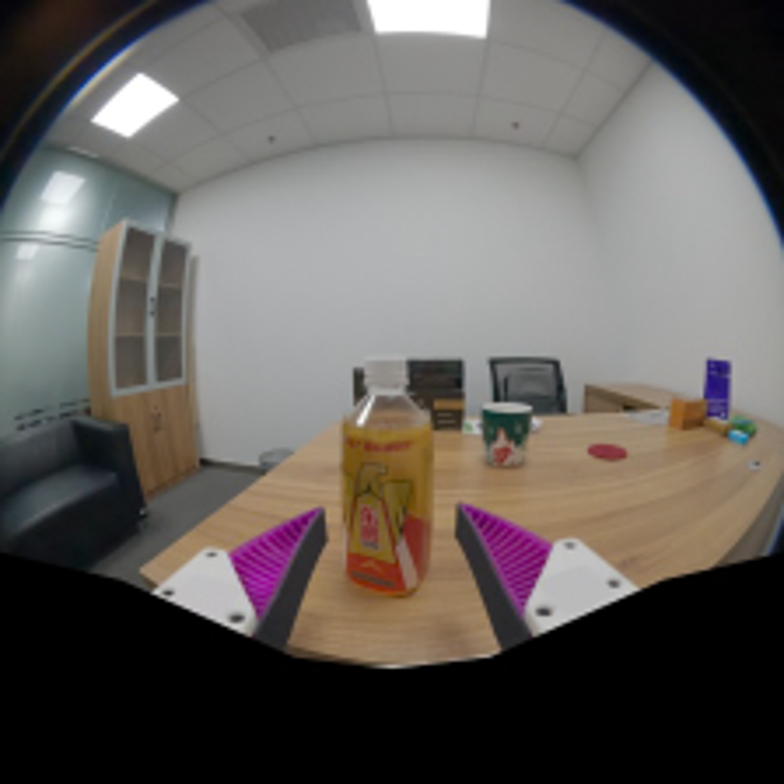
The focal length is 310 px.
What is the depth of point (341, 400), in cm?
191.5
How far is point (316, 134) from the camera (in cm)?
152.2
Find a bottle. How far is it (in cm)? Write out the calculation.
Position in the image: (386, 498)
Endpoints: (344, 479), (432, 479)
Span in pixels = 432 - 344 = 88 px
True span ~ 5.9 cm
Depth = focal length * true span / span in pixels = 310 * 5.9 / 88 = 20.8 cm
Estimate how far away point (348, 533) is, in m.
0.204
